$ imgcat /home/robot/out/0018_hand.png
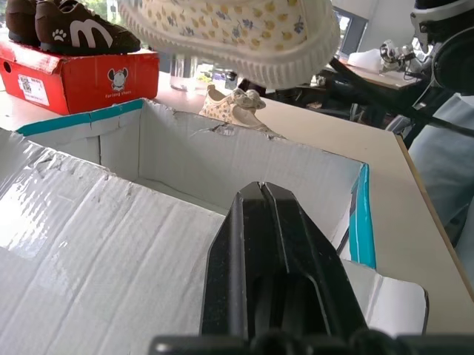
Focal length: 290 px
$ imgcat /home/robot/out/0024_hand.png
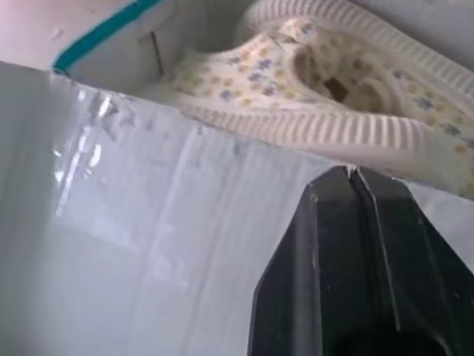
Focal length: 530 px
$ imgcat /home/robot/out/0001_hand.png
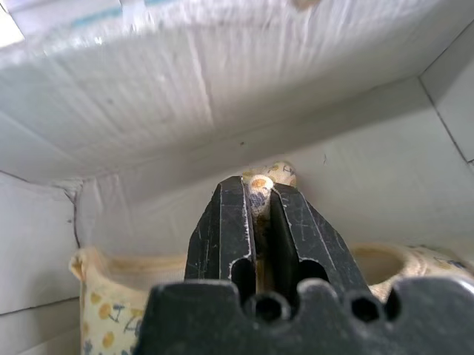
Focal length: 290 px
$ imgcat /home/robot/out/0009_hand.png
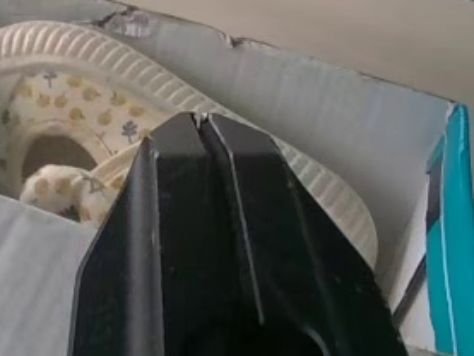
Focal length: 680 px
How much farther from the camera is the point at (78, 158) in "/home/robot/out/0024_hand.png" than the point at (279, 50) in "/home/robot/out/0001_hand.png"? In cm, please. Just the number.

12.9

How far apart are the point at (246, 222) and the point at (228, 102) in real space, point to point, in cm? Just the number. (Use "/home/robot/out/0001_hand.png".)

7.0

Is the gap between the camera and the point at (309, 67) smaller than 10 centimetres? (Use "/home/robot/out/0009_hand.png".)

Nope

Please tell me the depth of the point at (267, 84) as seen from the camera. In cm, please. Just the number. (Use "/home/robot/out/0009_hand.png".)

25.8

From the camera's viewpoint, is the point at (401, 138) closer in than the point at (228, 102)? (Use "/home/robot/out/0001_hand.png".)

Nope

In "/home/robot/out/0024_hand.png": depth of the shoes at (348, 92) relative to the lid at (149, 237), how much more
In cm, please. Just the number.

4.1

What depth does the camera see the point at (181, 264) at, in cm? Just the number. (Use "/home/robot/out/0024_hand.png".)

21.1

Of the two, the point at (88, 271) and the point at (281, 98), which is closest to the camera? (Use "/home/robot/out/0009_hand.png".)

point at (88, 271)

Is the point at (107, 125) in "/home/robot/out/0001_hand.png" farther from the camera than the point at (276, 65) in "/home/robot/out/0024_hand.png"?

Nope

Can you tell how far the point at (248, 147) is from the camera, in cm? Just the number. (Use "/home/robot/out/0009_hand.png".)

8.0

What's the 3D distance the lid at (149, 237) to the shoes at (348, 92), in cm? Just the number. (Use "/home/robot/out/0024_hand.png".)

12.0

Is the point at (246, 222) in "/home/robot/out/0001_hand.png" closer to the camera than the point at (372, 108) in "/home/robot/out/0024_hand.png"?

Yep

